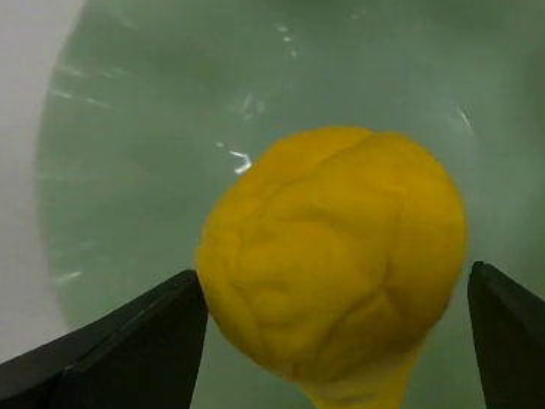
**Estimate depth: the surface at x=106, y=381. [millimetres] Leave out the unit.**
96

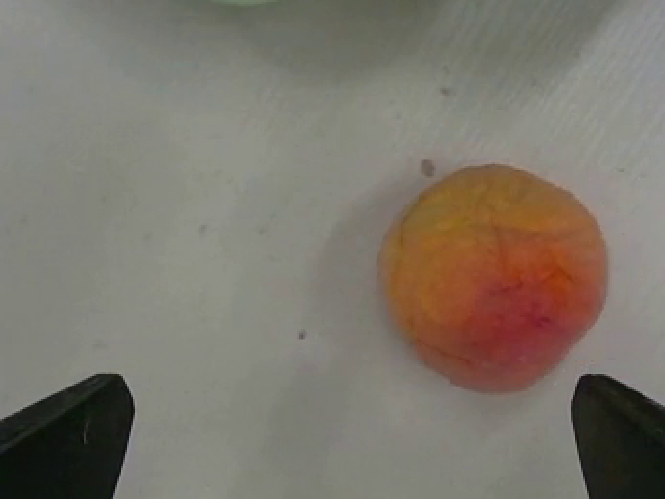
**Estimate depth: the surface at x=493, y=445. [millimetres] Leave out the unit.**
254

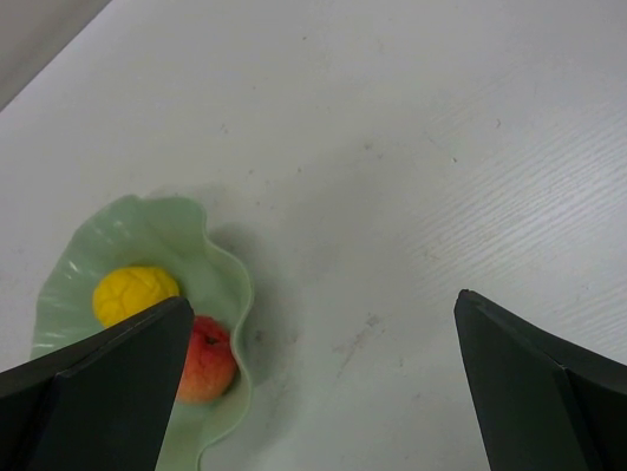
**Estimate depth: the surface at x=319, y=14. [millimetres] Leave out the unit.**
400

